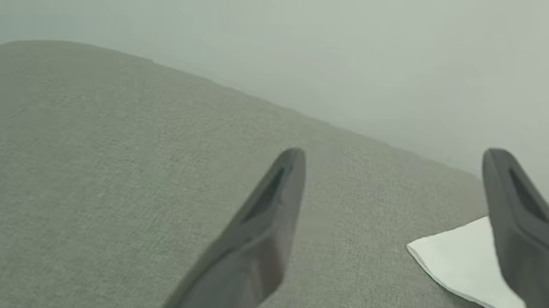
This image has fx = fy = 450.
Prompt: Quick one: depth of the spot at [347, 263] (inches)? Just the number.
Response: 11.6

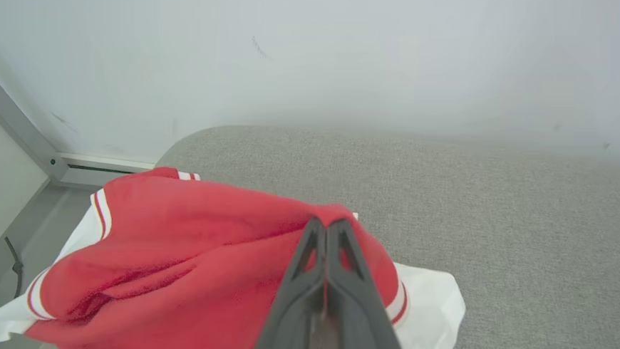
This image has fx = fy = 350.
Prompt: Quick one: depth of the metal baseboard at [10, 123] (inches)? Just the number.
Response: 24.4

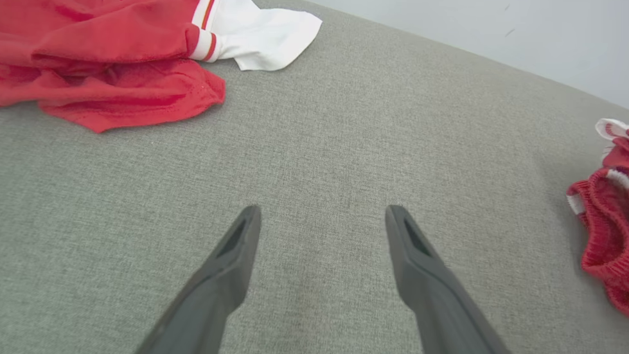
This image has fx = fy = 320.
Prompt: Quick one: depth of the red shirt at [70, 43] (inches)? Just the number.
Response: 6.9

